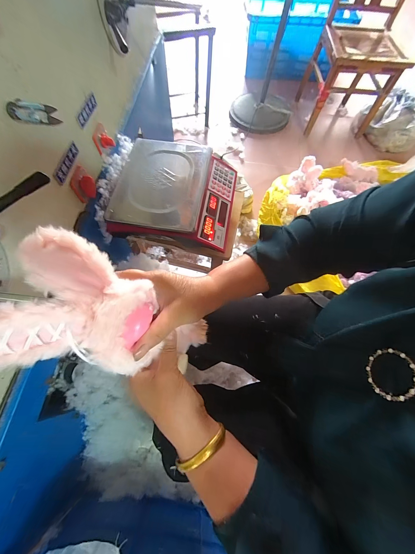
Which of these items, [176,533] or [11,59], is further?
[176,533]

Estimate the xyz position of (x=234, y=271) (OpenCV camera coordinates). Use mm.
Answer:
(35, -7, 289)

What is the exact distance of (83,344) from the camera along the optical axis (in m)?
0.209

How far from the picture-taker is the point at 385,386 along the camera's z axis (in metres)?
0.168

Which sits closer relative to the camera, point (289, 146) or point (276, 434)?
point (276, 434)

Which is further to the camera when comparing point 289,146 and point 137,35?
point 289,146

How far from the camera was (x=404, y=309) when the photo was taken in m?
0.165

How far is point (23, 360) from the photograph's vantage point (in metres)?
0.189

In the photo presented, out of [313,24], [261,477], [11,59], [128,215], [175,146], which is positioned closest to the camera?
[261,477]

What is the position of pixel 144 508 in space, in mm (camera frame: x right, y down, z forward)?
(-180, 659, 627)

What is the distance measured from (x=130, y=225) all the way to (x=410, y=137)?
1819 mm

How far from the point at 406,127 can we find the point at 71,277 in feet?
6.504

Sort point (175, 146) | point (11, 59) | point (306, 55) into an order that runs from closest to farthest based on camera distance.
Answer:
point (11, 59)
point (175, 146)
point (306, 55)

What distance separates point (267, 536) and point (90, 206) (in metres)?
0.622

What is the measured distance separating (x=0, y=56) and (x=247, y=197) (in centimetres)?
98.7

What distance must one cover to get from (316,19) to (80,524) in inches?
102.36

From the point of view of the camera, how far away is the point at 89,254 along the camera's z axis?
0.701 feet

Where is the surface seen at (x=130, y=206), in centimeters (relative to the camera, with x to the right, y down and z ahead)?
(-19.0, -17.4, 54.0)

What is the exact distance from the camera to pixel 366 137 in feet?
4.716

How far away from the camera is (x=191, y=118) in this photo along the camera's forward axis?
1.399m

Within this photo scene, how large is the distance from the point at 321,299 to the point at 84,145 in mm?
622

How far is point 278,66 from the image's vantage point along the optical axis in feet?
5.191

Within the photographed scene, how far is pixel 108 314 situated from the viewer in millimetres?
203
